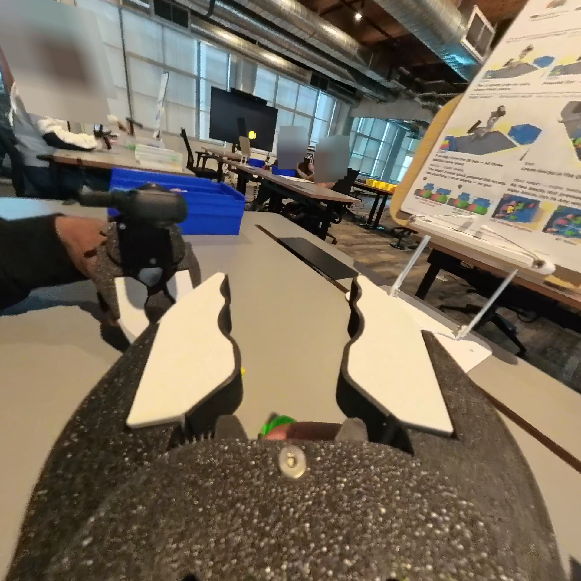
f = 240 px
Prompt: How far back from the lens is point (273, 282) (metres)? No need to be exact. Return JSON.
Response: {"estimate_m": 0.47}

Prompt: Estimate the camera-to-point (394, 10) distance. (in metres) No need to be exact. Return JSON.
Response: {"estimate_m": 2.73}

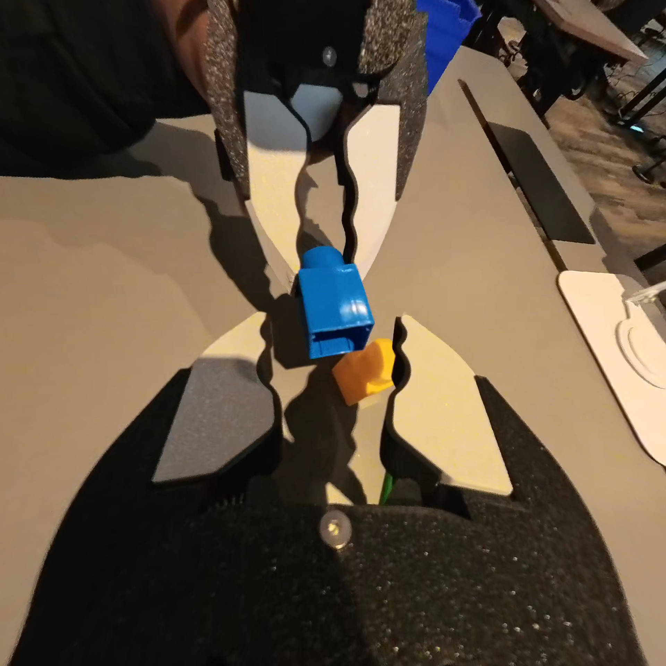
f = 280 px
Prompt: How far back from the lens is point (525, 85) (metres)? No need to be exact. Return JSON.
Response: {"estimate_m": 2.24}

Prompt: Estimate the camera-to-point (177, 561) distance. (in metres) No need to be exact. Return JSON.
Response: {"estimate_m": 0.04}

